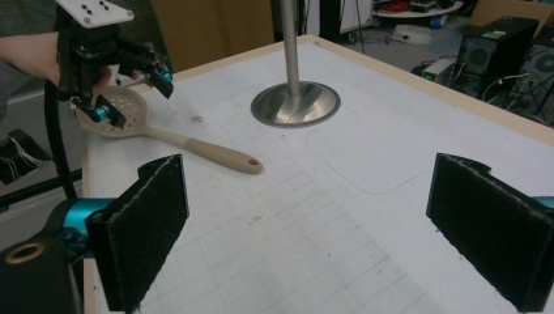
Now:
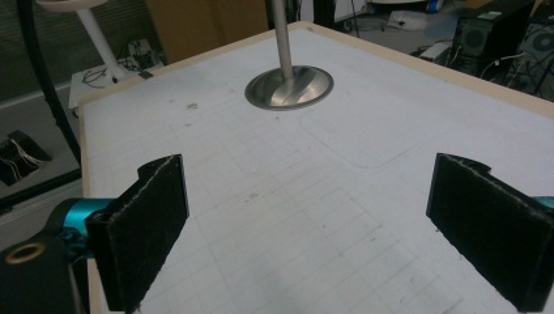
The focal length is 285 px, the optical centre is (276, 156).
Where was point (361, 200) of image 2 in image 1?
[367, 229]
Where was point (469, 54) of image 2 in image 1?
[473, 71]
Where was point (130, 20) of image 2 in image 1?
[136, 23]
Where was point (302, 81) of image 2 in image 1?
[308, 98]
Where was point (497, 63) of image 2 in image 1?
[500, 82]
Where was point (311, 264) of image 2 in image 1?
[315, 296]
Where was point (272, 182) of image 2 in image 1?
[276, 204]
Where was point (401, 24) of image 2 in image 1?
[406, 38]
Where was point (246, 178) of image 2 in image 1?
[250, 199]
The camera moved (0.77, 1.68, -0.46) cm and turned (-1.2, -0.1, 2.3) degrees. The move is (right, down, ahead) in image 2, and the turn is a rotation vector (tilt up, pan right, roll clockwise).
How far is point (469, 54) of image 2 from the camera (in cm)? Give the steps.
Same point in image 1: (473, 71)
Lens distortion: small
Corrected for the turn = (473, 71) rotated by (1.2, 0.1, -2.3) degrees = (471, 56)
Disparity in x = 471 − 469 = 2 px, too small to triangulate
Estimated depth ≈ 154.5 cm
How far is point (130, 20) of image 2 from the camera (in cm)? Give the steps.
Same point in image 1: (136, 23)
Lens distortion: small
Corrected for the turn = (136, 23) rotated by (1.2, 0.1, -2.3) degrees = (130, 22)
Disparity in y = 22 − 20 = 2 px, too small to triangulate
Estimated depth ≈ 239.5 cm
